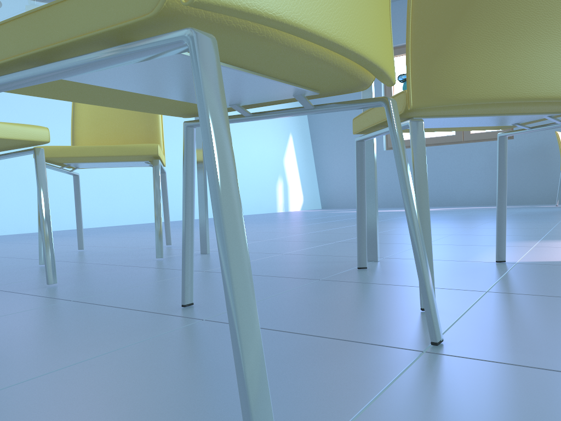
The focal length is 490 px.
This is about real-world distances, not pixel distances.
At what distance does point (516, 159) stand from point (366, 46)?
17.6ft

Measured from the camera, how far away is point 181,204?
4574 mm

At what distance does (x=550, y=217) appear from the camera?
9.60 ft

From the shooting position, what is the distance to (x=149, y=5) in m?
0.36

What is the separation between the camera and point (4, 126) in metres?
1.06

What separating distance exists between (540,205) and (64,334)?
4994mm

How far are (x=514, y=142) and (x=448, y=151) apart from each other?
690mm

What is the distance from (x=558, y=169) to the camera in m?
5.04

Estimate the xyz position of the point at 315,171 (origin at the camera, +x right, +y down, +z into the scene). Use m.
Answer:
(0.47, -0.53, 6.60)

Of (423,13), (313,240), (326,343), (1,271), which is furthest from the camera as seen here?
(313,240)

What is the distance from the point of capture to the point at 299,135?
6.39 metres

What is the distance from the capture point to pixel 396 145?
2.00ft

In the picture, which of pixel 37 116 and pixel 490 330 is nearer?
pixel 490 330

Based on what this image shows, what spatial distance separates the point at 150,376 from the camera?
1.75 feet

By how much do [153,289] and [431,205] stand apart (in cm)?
515

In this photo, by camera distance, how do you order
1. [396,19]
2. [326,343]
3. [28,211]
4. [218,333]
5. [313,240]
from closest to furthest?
1. [326,343]
2. [218,333]
3. [313,240]
4. [28,211]
5. [396,19]

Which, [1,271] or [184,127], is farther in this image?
[1,271]

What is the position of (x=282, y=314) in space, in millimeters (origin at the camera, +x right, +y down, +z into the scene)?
(3, 169, 789)

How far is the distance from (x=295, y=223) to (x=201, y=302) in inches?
95.1

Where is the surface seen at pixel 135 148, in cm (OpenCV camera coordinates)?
(-47, -20, 157)

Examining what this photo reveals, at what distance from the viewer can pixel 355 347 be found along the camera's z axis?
0.61m

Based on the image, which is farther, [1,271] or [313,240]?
[313,240]

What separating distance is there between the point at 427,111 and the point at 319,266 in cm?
58
